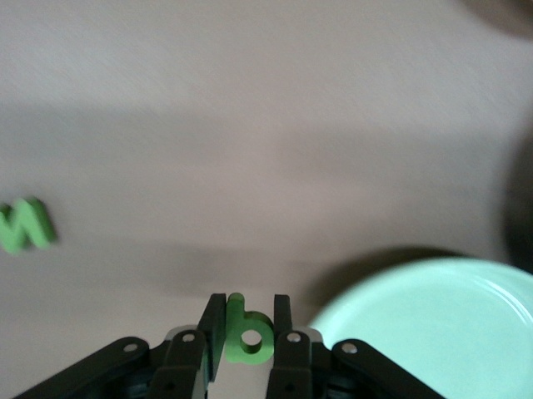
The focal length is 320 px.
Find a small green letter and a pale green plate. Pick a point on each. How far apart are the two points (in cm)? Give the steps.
Small green letter: at (25, 222), depth ≈ 20.1 cm
Pale green plate: at (450, 319), depth ≈ 22.0 cm
Gap in the image plane ≈ 28.6 cm
Depth gap = 22.0 - 20.1 = 1.9 cm
Distance = √(gap in the image plane² + depth gap²) = √(28.6² + 1.9²) = 28.7 cm
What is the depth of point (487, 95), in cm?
18.5
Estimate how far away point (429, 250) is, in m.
0.211
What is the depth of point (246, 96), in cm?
18.8
